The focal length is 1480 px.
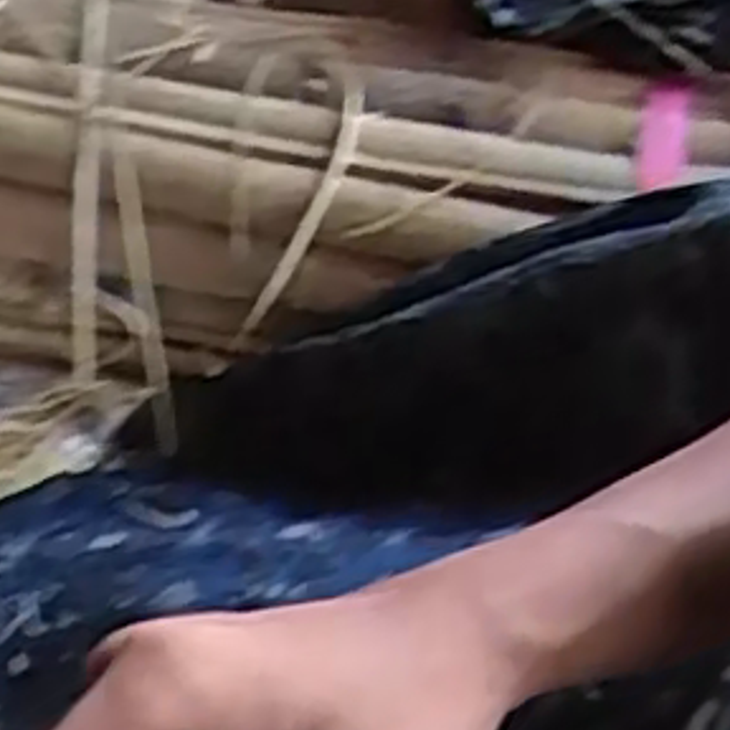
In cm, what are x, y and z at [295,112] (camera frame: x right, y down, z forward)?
(-3.1, -11.4, 67.0)

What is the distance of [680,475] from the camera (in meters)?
0.445

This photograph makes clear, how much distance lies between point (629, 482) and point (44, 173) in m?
0.344

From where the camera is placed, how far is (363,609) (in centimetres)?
37.8

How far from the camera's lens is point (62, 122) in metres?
0.675

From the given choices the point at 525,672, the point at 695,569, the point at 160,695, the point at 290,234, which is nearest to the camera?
the point at 160,695

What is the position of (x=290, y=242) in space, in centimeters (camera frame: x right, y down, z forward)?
(-3.3, -5.4, 64.8)

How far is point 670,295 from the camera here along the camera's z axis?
23.95 inches

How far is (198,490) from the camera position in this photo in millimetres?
655

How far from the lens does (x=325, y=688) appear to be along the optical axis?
1.097 ft

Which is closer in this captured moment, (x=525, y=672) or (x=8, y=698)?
(x=525, y=672)

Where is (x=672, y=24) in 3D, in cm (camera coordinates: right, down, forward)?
(14.1, -15.6, 68.0)

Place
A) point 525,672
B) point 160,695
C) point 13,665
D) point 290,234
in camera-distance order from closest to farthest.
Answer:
point 160,695 → point 525,672 → point 13,665 → point 290,234

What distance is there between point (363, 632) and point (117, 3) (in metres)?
0.445

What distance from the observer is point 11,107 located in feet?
2.231

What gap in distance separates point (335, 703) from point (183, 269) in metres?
0.363

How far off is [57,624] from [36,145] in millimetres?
220

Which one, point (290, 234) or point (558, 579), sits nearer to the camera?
point (558, 579)

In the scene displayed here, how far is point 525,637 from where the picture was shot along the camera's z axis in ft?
1.239

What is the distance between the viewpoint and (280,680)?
0.330 metres

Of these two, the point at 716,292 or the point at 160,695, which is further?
the point at 716,292

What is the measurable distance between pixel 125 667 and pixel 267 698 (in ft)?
0.104

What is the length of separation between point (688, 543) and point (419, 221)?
0.265 meters
